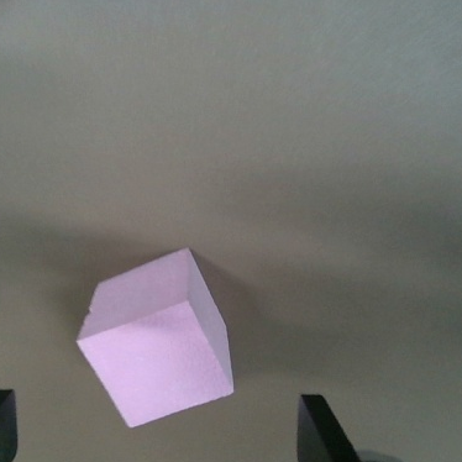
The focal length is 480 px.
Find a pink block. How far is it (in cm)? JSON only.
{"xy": [152, 340], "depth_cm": 23.2}
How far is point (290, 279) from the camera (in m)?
0.28
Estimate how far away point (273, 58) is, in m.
0.24
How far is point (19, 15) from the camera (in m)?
0.24
